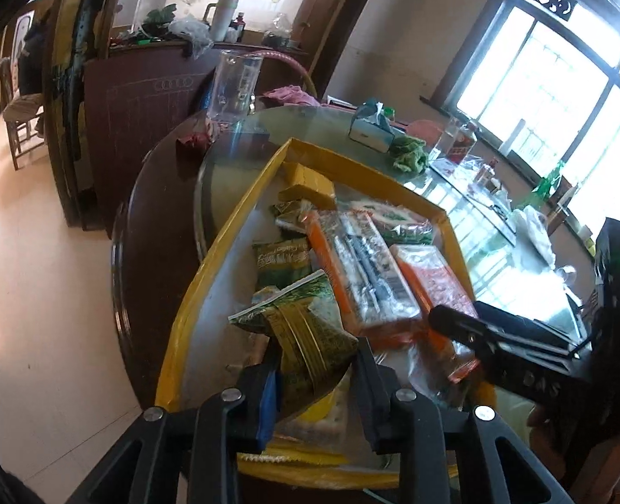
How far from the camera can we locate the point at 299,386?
0.310ft

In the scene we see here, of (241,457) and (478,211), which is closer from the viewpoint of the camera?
(241,457)

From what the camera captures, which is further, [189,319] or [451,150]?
[451,150]

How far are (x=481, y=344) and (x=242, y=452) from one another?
133mm

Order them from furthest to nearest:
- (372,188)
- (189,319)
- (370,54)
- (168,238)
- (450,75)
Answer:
1. (370,54)
2. (450,75)
3. (372,188)
4. (168,238)
5. (189,319)

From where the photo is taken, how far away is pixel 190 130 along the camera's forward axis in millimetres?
404

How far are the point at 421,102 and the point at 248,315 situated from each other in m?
1.941

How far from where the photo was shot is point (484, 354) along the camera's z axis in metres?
0.111

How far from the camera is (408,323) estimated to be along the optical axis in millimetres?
172

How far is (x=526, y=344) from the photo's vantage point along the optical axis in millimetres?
101

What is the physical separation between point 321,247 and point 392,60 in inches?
78.84

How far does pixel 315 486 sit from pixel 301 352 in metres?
0.072

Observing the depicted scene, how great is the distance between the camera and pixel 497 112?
1303mm

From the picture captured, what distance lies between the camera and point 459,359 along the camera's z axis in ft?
0.512

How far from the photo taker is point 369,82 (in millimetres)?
1696

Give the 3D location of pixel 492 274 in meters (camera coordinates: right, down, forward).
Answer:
(0.321, 0.034, 0.391)

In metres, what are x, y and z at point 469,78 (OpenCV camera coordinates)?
(1.064, -1.220, 1.300)

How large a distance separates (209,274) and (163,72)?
1.206m

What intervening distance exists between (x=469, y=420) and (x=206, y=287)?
0.159m

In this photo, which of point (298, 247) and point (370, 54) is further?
point (370, 54)

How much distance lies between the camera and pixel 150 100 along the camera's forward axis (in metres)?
0.888

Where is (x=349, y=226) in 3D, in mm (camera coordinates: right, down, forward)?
(32, -21, 216)

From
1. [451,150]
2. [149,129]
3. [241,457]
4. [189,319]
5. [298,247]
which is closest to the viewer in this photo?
[241,457]
